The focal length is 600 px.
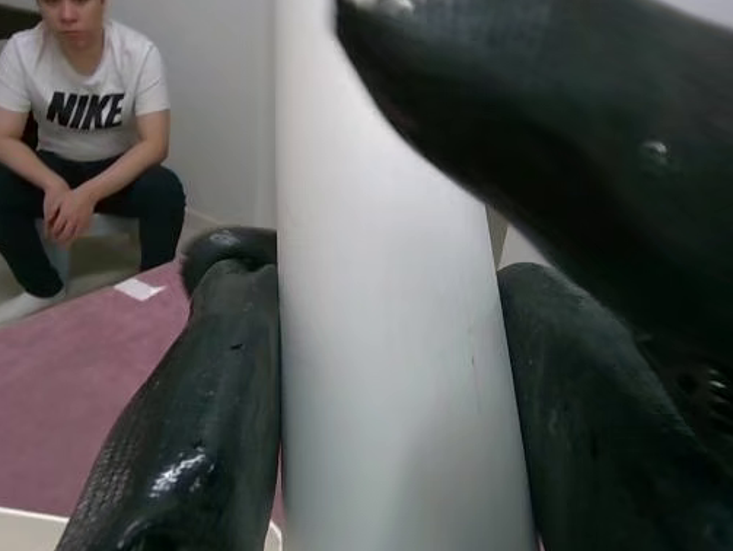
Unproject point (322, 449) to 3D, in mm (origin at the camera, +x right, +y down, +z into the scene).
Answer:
(-6, 23, 79)

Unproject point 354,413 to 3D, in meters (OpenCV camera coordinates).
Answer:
(-0.002, 0.018, 0.079)

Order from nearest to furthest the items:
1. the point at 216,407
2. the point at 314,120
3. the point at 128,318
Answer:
the point at 216,407 → the point at 314,120 → the point at 128,318

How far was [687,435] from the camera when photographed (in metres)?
0.062

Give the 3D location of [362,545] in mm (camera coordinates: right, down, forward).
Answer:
(-1, 34, 75)

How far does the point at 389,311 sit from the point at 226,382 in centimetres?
2.4

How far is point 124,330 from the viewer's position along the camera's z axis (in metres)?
0.483

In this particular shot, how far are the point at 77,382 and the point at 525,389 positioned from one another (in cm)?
41.4

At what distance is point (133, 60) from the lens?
1.398 m

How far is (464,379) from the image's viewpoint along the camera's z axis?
0.079m

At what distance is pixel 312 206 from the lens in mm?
86

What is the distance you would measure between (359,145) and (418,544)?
0.055m

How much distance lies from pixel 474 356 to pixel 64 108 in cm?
158.6

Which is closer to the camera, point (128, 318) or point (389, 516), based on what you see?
point (389, 516)

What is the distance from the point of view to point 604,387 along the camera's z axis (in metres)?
0.067

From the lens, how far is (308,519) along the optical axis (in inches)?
3.06

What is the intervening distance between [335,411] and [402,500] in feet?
0.046

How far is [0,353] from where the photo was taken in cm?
42.8

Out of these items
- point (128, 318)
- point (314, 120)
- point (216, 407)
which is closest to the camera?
point (216, 407)

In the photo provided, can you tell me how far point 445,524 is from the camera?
0.074m

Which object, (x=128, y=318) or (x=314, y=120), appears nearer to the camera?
(x=314, y=120)
